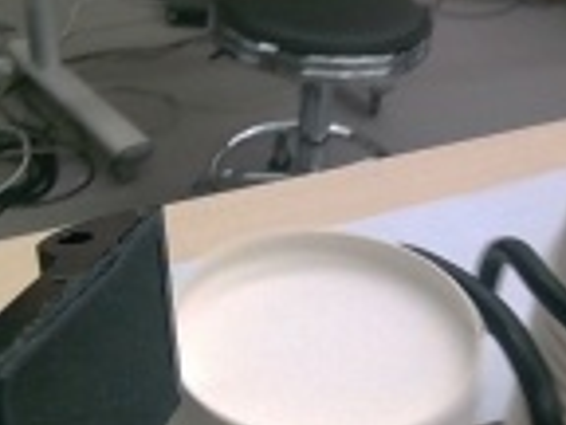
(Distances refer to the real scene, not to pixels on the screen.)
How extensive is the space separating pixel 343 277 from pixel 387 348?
0.066 feet

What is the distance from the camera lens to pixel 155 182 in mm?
1631

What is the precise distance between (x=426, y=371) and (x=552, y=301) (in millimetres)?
56

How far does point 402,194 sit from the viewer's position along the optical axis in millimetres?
459

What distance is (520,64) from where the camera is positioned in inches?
84.14

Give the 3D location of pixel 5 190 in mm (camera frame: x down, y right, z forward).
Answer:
(-34, -460, 1550)

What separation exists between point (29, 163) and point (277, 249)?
152.1 centimetres

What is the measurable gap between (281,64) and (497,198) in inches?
29.10

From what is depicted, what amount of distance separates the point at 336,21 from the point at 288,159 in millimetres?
414

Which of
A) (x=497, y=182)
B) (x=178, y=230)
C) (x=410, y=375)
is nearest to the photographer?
(x=410, y=375)

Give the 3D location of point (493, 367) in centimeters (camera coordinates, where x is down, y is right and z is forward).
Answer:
(6.4, 8.7, 34.1)

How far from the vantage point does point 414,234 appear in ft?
1.366

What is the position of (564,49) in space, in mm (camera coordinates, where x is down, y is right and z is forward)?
(-443, 762, 2239)

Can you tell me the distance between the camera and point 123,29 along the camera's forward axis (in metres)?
2.197

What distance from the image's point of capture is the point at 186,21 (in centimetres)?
225.3

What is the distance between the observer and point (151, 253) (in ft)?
0.317

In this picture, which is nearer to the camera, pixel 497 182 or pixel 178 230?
pixel 178 230

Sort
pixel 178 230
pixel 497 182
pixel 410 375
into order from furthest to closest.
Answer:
1. pixel 497 182
2. pixel 178 230
3. pixel 410 375

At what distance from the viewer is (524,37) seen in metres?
2.290

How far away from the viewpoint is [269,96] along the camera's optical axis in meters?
1.941

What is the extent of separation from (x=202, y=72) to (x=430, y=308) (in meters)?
1.914

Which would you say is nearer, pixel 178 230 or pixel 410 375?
pixel 410 375
